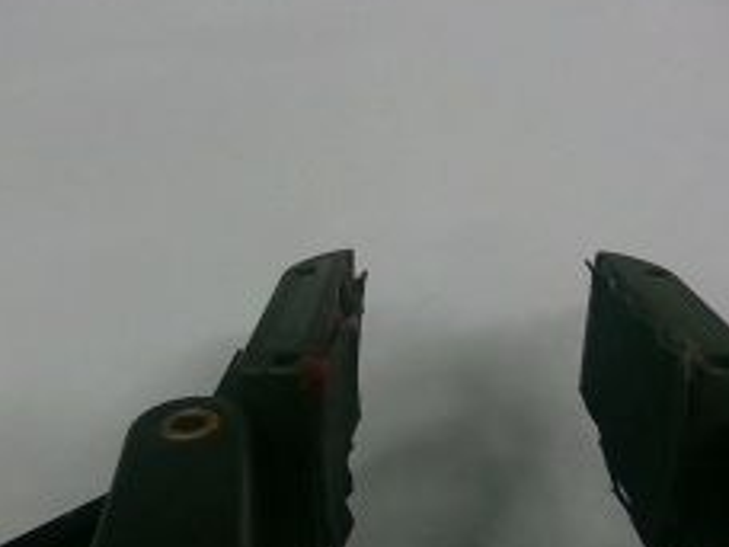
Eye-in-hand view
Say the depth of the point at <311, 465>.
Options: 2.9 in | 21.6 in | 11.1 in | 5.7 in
2.9 in

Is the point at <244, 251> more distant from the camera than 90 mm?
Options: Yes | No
Yes

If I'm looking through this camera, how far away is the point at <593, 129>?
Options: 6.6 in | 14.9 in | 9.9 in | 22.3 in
6.6 in

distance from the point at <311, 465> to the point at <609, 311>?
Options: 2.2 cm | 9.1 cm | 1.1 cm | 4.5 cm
4.5 cm

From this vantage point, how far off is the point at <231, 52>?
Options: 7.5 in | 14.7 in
7.5 in

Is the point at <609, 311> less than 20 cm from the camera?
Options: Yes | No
Yes

